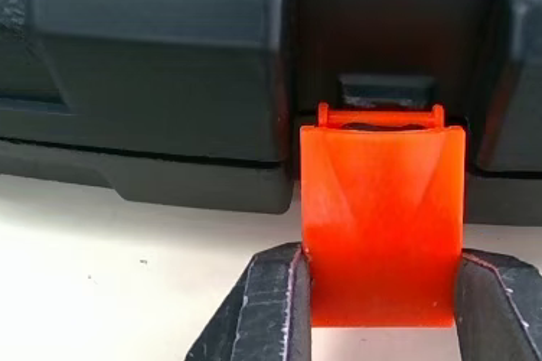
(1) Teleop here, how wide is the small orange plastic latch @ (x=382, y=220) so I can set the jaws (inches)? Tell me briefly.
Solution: The estimated width of the small orange plastic latch @ (x=382, y=220) is 1.1 inches.
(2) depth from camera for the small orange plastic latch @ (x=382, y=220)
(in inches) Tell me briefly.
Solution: The small orange plastic latch @ (x=382, y=220) lies at roughly 3.8 inches from the camera.
